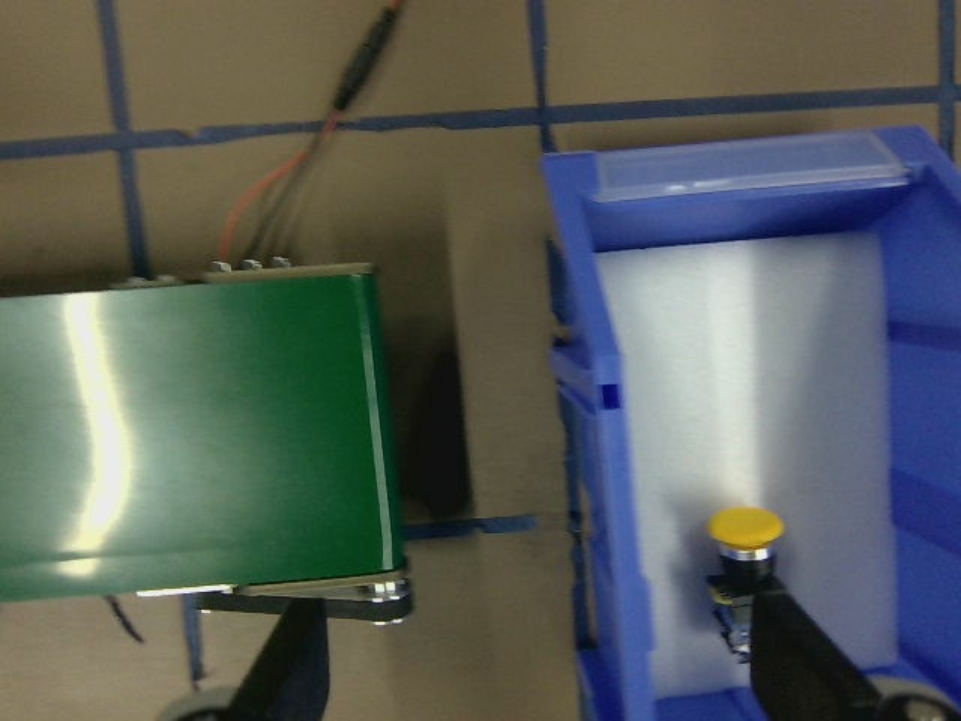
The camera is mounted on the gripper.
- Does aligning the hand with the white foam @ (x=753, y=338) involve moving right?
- Yes
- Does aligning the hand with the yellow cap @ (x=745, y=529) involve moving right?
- Yes
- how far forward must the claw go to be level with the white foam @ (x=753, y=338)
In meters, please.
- 0.236 m
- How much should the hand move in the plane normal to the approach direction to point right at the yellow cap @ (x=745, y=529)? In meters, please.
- 0.130 m to the right / 0.058 m down
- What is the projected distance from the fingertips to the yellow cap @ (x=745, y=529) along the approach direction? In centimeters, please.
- 21.5 cm
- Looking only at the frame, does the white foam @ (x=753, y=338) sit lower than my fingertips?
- No
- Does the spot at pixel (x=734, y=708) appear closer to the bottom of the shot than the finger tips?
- Yes
